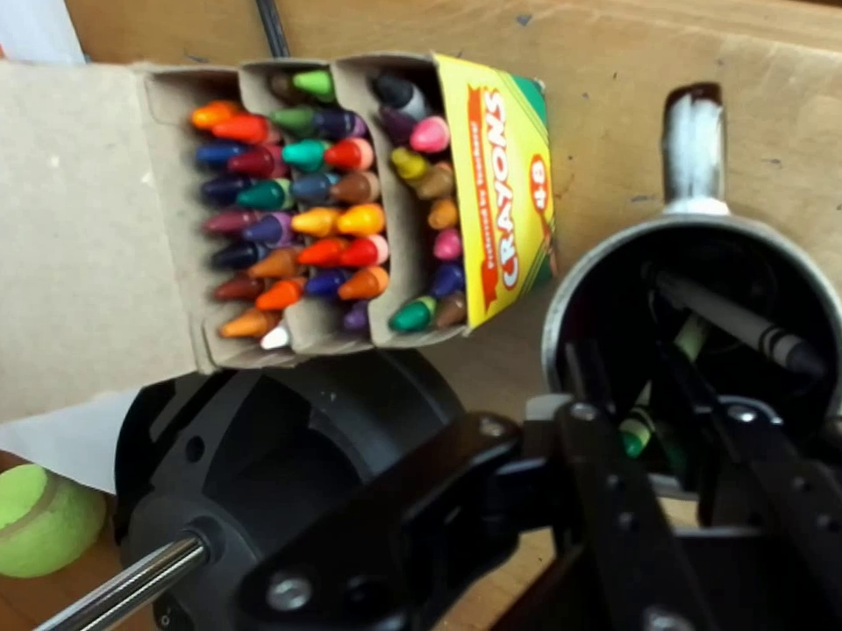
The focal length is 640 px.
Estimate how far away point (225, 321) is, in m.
0.17
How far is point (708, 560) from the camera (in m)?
0.09
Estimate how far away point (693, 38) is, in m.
0.22
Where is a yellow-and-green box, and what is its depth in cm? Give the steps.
Pixel: (500, 188)
Opposite edges: (487, 66), (515, 301)
Apparent size = √((515 − 487)² + (301 − 66)²) = 237 px
True size ≈ 7.3 cm
Distance from the camera = focal length × true size ÷ apparent size = 640 × 7.3 ÷ 237 = 19.7 cm
